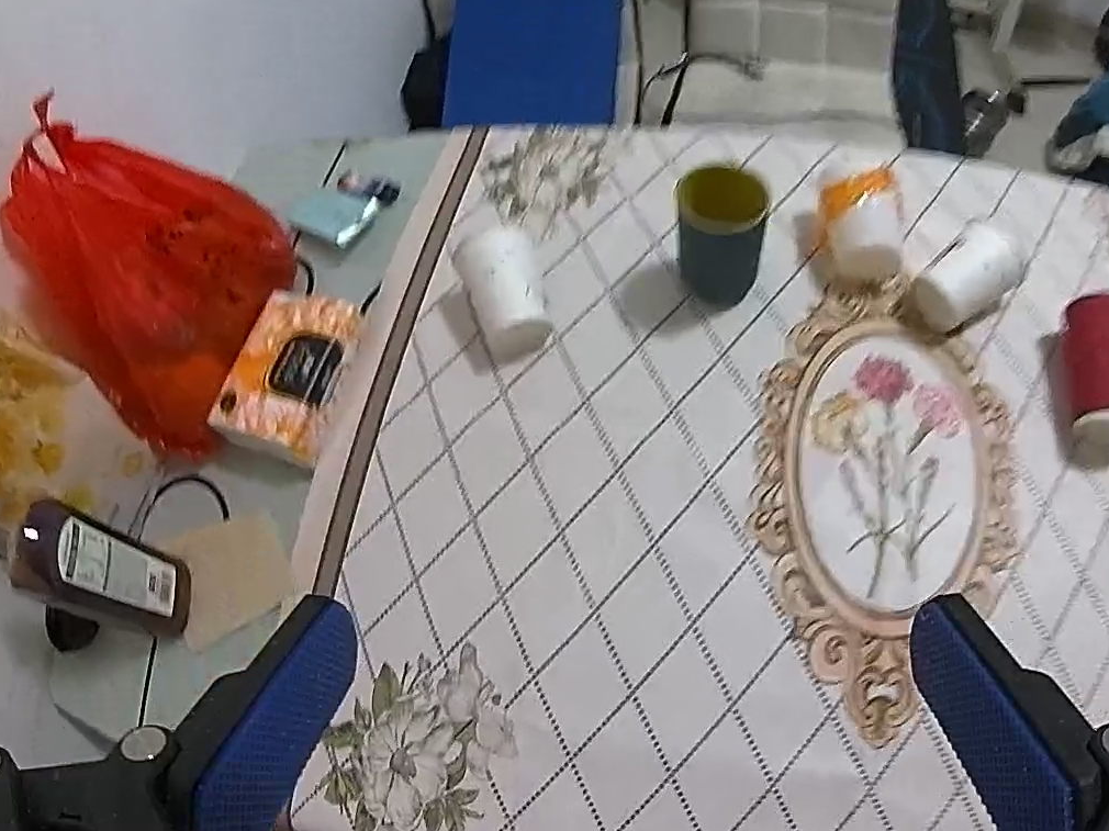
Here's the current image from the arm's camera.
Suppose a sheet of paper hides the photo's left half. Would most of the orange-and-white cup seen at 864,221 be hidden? No
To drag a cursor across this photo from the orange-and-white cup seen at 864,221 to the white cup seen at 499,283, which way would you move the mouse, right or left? Left
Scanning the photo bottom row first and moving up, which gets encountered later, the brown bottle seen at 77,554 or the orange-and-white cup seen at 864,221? The orange-and-white cup
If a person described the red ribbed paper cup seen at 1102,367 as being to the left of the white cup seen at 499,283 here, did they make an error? Yes
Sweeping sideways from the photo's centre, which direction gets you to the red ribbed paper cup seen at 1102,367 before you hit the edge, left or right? Right
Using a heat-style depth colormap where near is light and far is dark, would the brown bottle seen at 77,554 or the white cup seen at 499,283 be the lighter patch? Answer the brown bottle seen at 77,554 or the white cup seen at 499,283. The brown bottle
